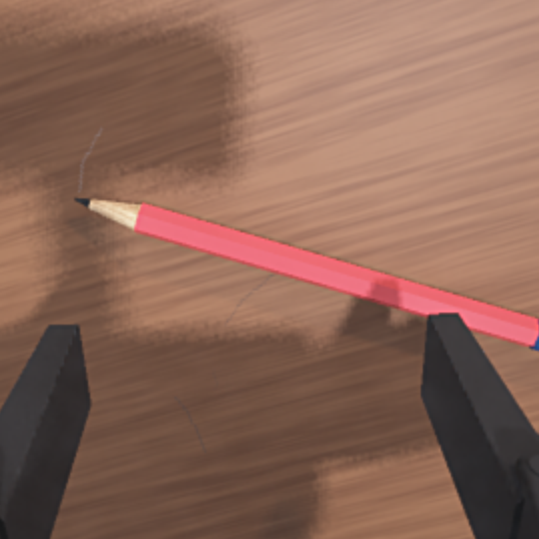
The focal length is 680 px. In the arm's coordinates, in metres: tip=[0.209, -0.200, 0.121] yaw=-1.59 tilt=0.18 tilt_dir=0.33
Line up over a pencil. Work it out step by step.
Pencil: at (343, 277)
Spot straight below the gripper: (262, 291)
Error right in the picture ≈ 0.022 m
Error up in the picture ≈ 0.006 m
Picture right, in the arm's axes = (cos(yaw), sin(yaw)) = (cos(-1.59), sin(-1.59)) = (-0.019, -1.000)
Picture up, in the arm's axes = (-sin(yaw), cos(yaw)) = (1.000, -0.019)
Move = error right × picture right + error up × picture up = 0.022 × (-0.019, -1.000) + 0.006 × (1.000, -0.019) = (0.006, -0.022) m
New position = tip + move = (0.209, -0.200) + (0.006, -0.022) = (0.215, -0.222) m
Length of the move = √(0.006² + (-0.022)²) = 0.023 m
Lined up to begin with (within 0.02 m)? 0.023 ≥ 0.02, so no
